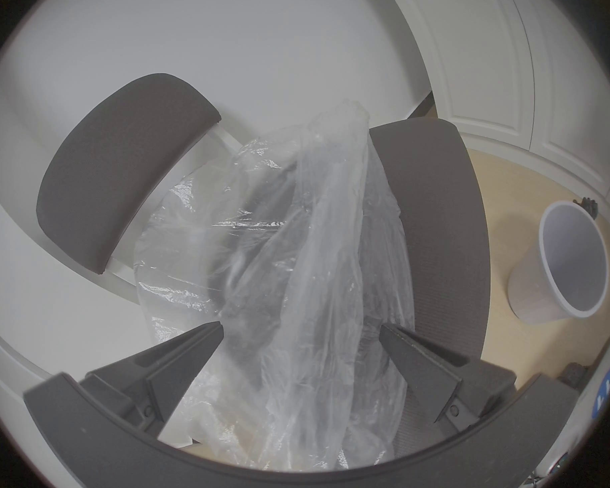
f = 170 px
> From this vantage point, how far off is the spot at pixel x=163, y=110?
0.205 metres
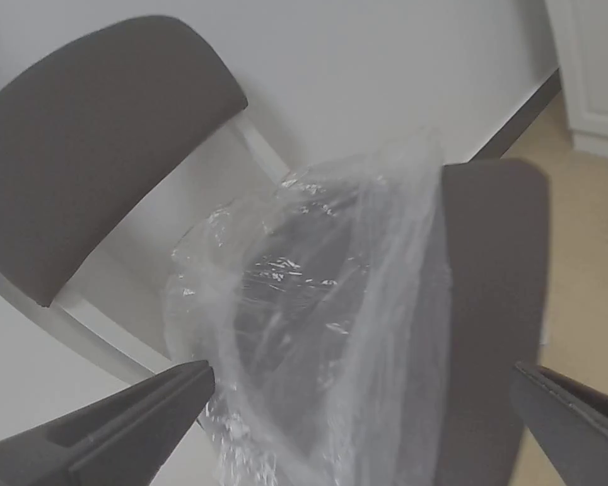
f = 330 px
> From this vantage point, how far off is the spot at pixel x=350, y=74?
0.621 metres
